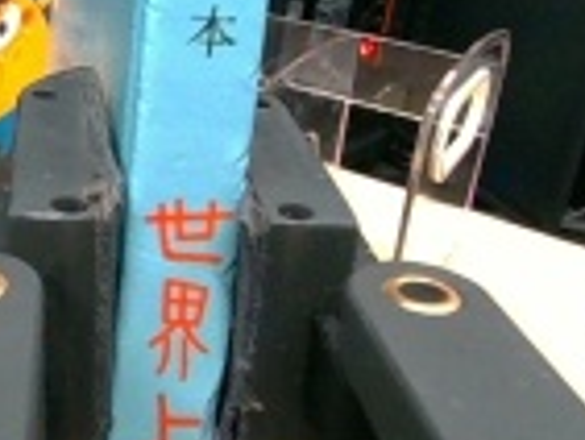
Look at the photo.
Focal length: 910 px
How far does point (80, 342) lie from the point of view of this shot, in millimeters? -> 76 millimeters
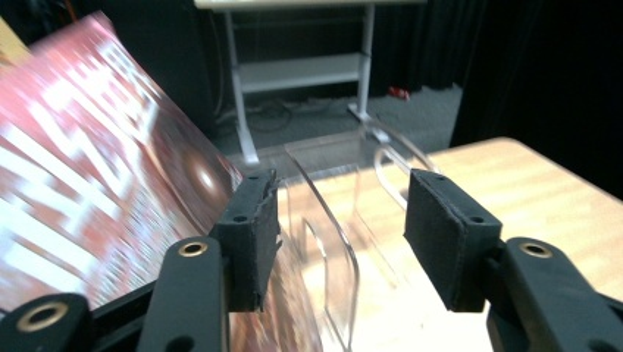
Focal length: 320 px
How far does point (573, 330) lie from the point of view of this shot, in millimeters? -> 46 millimeters
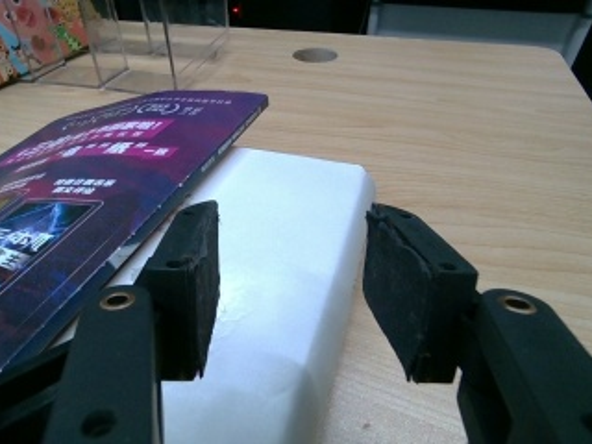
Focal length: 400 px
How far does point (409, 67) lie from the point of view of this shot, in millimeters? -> 419 millimeters
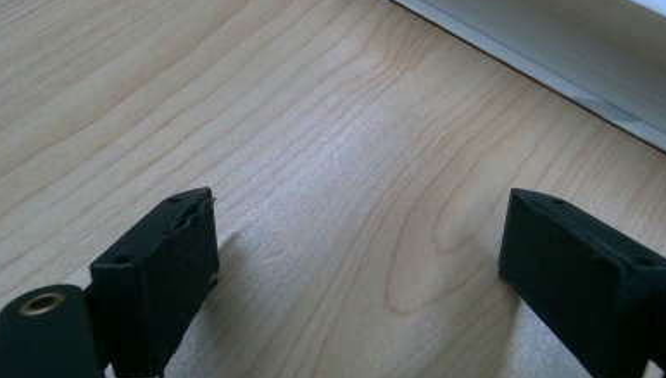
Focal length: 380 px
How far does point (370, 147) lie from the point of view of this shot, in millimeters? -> 118 millimeters
